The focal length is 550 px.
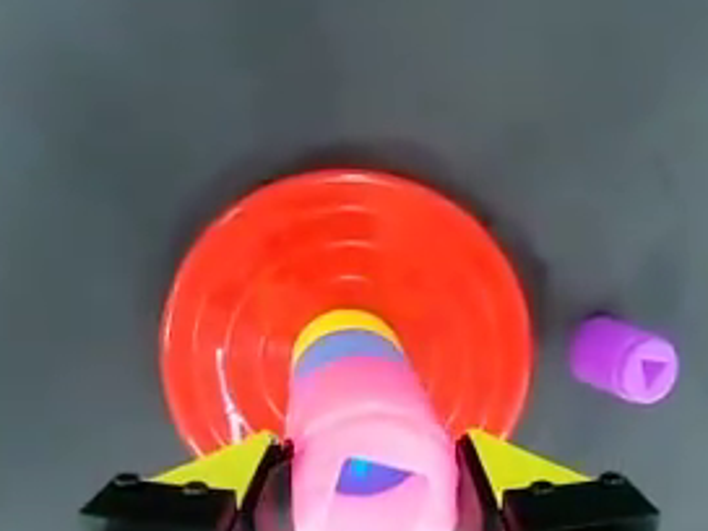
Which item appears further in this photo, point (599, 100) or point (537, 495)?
point (599, 100)

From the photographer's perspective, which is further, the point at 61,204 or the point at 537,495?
the point at 61,204

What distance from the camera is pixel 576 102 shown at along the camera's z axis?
26.2 centimetres

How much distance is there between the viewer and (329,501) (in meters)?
0.096

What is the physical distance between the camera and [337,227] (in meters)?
0.234

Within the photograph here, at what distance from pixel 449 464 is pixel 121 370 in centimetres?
20.6

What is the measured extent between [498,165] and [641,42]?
11.9cm

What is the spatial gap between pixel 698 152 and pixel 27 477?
42.3 centimetres

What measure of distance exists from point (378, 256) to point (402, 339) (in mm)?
37

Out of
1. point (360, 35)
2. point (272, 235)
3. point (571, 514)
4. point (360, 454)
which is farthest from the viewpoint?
point (360, 35)

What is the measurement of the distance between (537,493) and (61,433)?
26.0cm

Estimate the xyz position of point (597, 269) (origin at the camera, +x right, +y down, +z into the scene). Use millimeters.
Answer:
(125, 3, 266)

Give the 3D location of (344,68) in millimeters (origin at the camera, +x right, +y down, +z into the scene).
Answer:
(-5, -95, 256)

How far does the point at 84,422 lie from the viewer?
254 mm

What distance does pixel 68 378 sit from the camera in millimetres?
253

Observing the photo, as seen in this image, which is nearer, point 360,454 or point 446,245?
point 360,454

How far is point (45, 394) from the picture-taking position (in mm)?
252

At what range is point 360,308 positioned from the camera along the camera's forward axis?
235 millimetres

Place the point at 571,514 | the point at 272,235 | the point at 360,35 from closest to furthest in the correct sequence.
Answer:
the point at 571,514, the point at 272,235, the point at 360,35

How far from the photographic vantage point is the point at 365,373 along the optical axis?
0.435 ft

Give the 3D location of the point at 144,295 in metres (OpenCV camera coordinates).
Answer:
(-0.102, 0.015, 0.254)

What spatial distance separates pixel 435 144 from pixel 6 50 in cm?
24.2

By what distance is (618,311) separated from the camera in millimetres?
267
